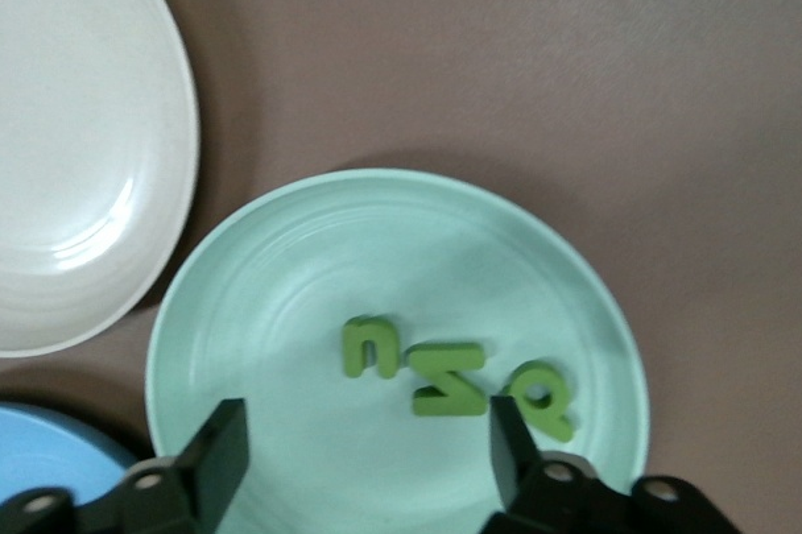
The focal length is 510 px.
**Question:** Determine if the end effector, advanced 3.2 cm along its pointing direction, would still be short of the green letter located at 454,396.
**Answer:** Yes.

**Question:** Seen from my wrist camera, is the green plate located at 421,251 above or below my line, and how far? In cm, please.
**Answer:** Up by 4.4 cm.

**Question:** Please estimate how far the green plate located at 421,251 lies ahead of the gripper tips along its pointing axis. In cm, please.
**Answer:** Approximately 5.1 cm.

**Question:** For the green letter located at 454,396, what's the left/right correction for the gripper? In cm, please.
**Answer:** Right by 3.3 cm.

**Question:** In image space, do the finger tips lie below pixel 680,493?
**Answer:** No.

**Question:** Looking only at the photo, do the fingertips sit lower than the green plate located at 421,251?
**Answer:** Yes.

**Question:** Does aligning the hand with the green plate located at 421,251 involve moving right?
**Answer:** Yes.

